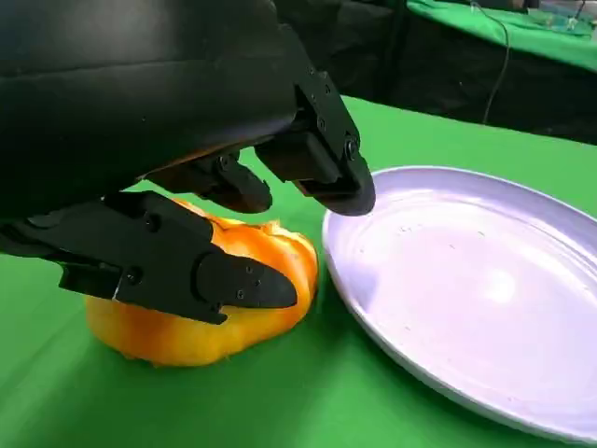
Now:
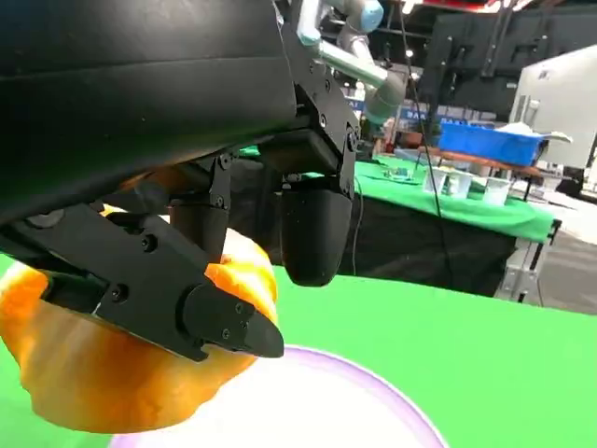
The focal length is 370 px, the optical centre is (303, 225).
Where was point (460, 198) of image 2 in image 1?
out of view
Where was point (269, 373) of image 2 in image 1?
[443, 198]
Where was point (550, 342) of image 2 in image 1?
out of view
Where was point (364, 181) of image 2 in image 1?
[512, 30]
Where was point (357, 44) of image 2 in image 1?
out of view
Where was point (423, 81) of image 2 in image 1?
out of view
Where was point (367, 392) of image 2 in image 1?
[555, 224]
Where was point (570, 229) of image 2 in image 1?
out of view
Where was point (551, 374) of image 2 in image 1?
out of view
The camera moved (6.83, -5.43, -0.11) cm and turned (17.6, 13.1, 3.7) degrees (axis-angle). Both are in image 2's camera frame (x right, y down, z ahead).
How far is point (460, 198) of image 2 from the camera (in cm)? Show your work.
Match in image 1: out of view, so can't triangulate
Depth: about 85.5 cm
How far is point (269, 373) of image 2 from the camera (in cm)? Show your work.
Match in image 1: (443, 198)
Lens distortion: small
Corrected for the turn = (443, 198) rotated by (-17.6, -13.1, -3.7) degrees = (356, 306)
Shift in x = 356 - 269 = 87 px
Pixels from centre = 356 - 303 = 53 px
Depth = (focal length * move right - pixels from centre * move ahead) / shift = (370 * 6.83 - 53 * (-0.11)) / 87 = (2527.1 - (-5.83)) / 87 = 2532.93 / 87 = 29.1 cm
